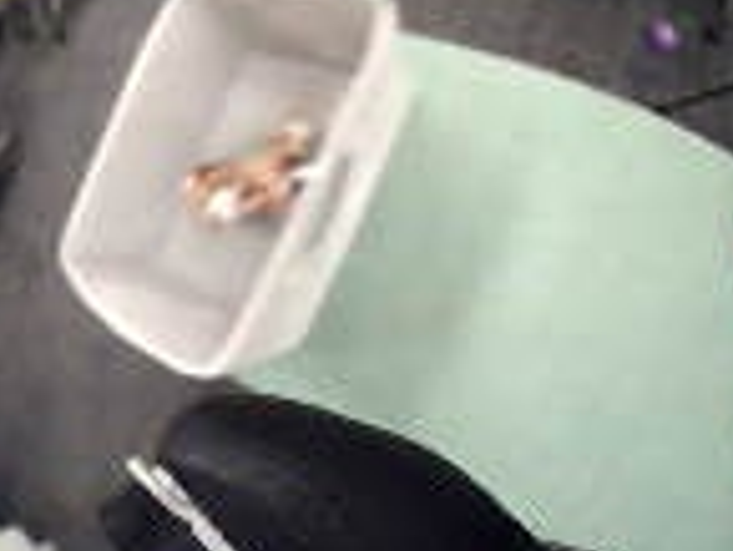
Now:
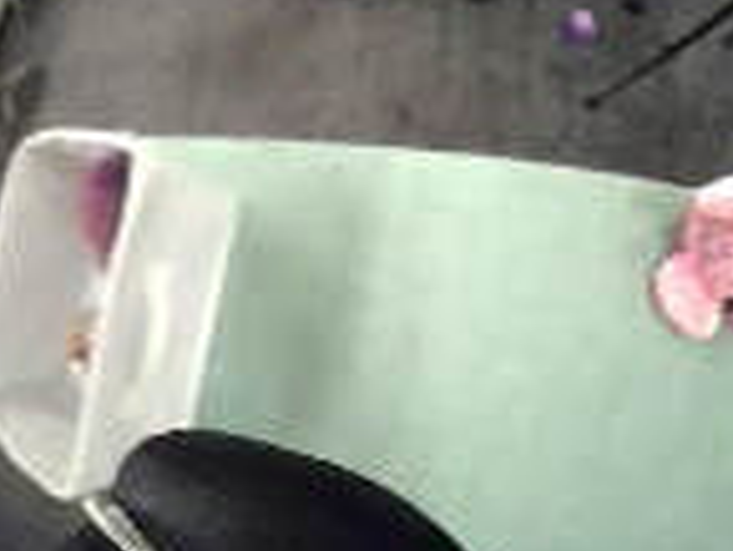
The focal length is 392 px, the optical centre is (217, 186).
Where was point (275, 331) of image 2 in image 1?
[429, 221]
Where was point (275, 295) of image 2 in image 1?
[434, 186]
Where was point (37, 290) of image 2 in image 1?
[160, 148]
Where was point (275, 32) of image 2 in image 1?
out of view
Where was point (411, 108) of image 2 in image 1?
hidden
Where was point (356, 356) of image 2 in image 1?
[507, 255]
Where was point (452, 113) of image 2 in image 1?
hidden
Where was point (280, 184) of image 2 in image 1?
[448, 82]
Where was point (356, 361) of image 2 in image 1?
[506, 260]
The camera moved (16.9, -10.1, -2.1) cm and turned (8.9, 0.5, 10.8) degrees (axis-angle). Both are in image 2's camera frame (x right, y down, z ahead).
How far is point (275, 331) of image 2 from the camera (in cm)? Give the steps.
Match in image 1: (429, 221)
Lens distortion: too large to triangulate
Depth ≈ 40.2 cm
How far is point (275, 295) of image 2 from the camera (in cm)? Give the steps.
Match in image 1: (434, 186)
Lens distortion: too large to triangulate
Depth ≈ 41.2 cm
